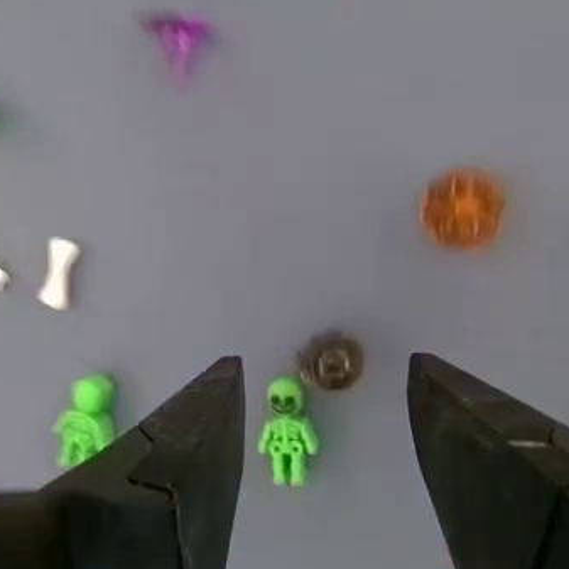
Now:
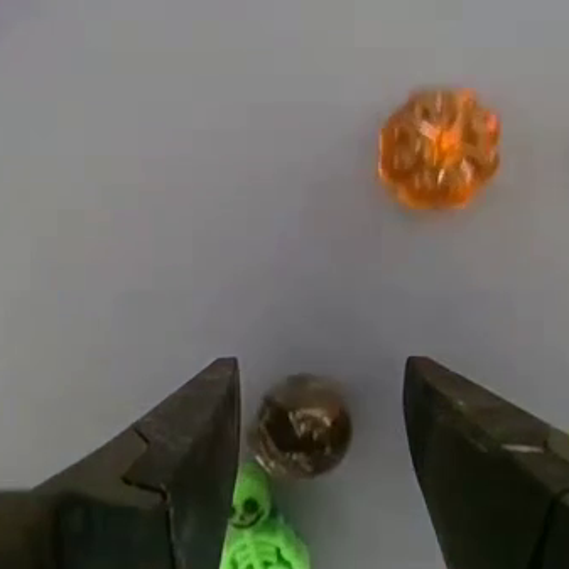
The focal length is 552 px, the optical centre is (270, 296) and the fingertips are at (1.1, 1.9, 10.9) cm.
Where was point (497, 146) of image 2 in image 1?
[500, 216]
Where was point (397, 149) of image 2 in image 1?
[435, 205]
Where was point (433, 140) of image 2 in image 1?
[458, 205]
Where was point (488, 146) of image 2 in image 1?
[495, 213]
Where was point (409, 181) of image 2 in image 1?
[437, 227]
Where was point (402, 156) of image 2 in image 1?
[437, 210]
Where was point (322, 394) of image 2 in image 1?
[348, 342]
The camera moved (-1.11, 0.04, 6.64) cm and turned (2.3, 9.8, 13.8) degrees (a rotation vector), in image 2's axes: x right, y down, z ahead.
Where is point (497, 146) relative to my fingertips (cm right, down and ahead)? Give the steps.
Same point in image 1: (500, 216)
Lens distortion: small
Without the rotation = (500, 216) rotated by (-2.3, -9.8, -13.8) degrees = (374, 203)
Parallax in x = 374 − 497 = -123 px
Pixels from centre = 374 − 270 = 104 px
Depth = (focal length × move right − pixels from centre × move ahead) ÷ parallax = (552 × (-1.11) − 104 × 6.64) ÷ (-123) = (-612.72 − 690.56) ÷ (-123) = -1303.28 ÷ (-123) = 10.6 cm
Right of the camera = (x − centre x) × depth ÷ focal length = (497 − 270) × 10.6 ÷ 552 = 4.4 cm
Down from the camera = (y − centre y) × depth ÷ focal length = (146 − 296) × 10.6 ÷ 552 = -2.9 cm
From the fingertips = (right, down, depth) − fingertips = (4.4, -2.9, 10.6) − (1.1, 1.9, 10.9) = (3.3, -4.8, -0.3) cm
Would the fingertips close on that exact spot? no
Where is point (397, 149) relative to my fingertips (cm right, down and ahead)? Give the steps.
Same point in image 1: (435, 205)
Lens distortion: small
Without the rotation = (435, 205) rotated by (-2.3, -9.8, -13.8) degrees = (314, 206)
Parallax in x = 314 − 397 = -83 px
Pixels from centre = 314 − 270 = 44 px
Depth = (focal length × move right − pixels from centre × move ahead) ÷ parallax = (552 × (-1.11) − 44 × 6.64) ÷ (-83) = (-612.72 − 292.16) ÷ (-83) = -904.88 ÷ (-83) = 10.9 cm
Right of the camera = (x − centre x) × depth ÷ focal length = (397 − 270) × 10.9 ÷ 552 = 2.5 cm
Down from the camera = (y − centre y) × depth ÷ focal length = (149 − 296) × 10.9 ÷ 552 = -2.9 cm
From the fingertips = (right, down, depth) − fingertips = (2.5, -2.9, 10.9) − (1.1, 1.9, 10.9) = (1.4, -4.8, 0.0) cm
Would the fingertips close on that exact spot? no
